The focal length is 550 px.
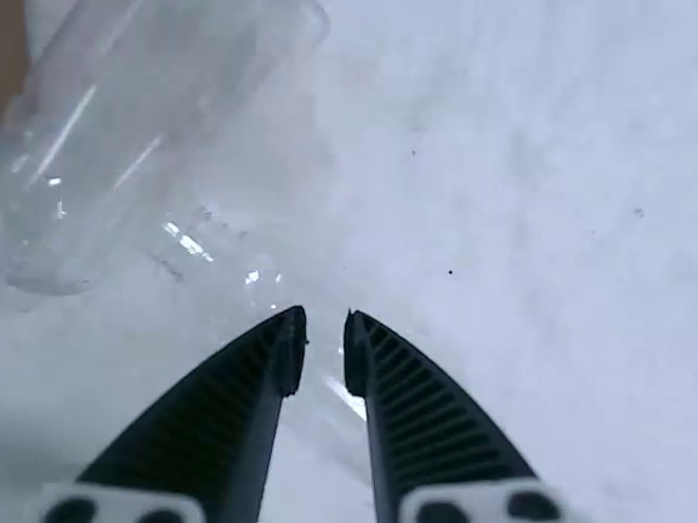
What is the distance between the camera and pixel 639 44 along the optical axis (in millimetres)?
143

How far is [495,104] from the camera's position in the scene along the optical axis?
148 millimetres

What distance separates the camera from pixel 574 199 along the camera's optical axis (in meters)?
0.156

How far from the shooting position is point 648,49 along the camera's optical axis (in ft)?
0.471

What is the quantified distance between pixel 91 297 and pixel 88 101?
2.38 inches

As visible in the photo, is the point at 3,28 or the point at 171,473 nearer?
the point at 171,473

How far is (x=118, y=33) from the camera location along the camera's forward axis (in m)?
0.142

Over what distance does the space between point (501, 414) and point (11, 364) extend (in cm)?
16.3

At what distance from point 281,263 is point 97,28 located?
0.079 m

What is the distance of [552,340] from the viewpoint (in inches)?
6.74

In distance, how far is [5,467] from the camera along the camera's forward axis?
0.197 m

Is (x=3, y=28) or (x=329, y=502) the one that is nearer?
(x=3, y=28)

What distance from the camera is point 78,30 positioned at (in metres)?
0.141

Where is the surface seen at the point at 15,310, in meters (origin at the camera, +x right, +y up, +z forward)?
(-0.106, -0.015, 0.173)

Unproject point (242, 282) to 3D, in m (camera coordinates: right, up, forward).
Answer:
(-0.033, -0.006, 0.169)

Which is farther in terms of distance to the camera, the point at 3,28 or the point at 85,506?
the point at 3,28

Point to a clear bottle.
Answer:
(126, 125)

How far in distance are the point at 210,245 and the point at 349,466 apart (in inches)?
3.67
